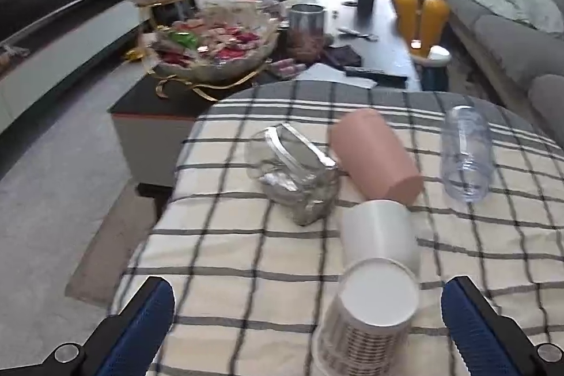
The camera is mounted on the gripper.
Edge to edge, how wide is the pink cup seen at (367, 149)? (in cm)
6.7 cm
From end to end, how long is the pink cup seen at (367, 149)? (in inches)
4.8 in
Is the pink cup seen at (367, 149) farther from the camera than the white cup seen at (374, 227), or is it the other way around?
the pink cup
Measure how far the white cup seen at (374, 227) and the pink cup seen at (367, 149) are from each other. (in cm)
10.9 cm
